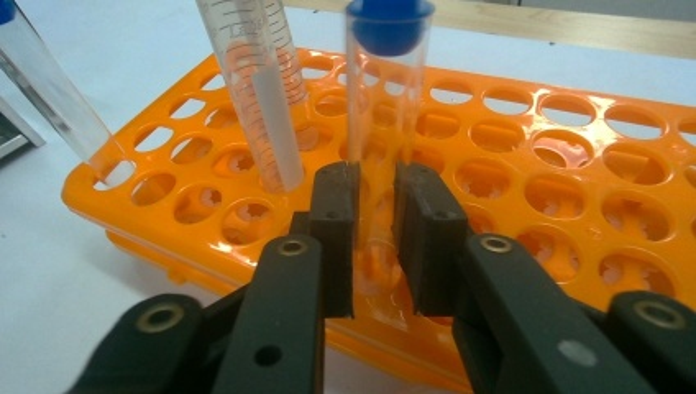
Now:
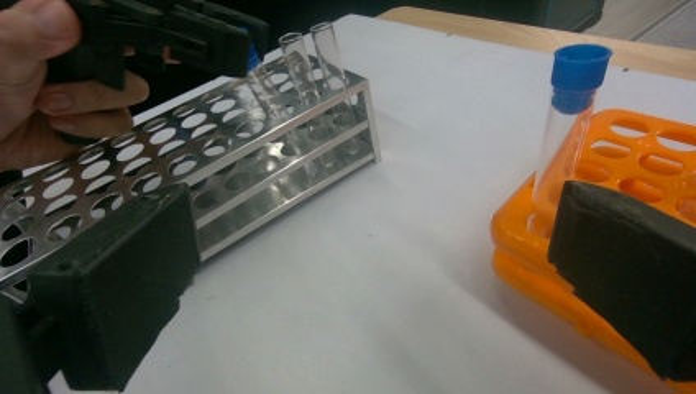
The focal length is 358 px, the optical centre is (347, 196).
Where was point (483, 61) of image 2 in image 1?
[192, 17]
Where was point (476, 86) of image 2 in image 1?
[178, 43]
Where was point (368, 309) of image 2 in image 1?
out of view
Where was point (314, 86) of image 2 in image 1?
out of view
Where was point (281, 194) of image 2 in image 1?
out of view
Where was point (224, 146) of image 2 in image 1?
out of view
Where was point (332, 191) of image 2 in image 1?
out of view
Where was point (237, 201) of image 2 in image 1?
out of view
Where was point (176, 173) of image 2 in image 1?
out of view
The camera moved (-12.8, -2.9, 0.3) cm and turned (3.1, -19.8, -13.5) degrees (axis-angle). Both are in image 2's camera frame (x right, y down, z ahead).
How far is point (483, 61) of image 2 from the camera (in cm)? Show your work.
Same point in image 1: (192, 17)
Lens distortion: small
Without the rotation = (192, 17) rotated by (-3.1, 19.8, 13.5) degrees = (364, 36)
Disparity in x = 364 - 483 = -119 px
Pixels from centre = 364 - 347 = 17 px
Depth = (focal length * move right - pixels from centre * move ahead) / disparity = (358 * (-12.8) - 17 * 0.3) / (-119) = (-4582.4 - 5.1) / (-119) = -4587.5 / (-119) = 38.6 cm
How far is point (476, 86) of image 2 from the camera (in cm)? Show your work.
Same point in image 1: (178, 43)
Lens distortion: small
Without the rotation = (178, 43) rotated by (-3.1, 19.8, 13.5) degrees = (347, 58)
Disparity in x = 347 - 476 = -129 px
Pixels from centre = 347 - 347 = 0 px
Depth = (focal length * move right - pixels from centre * move ahead) / disparity = (358 * (-12.8) - 0 * 0.3) / (-129) = (-4582.4 - 0) / (-129) = -4582.4 / (-129) = 35.5 cm
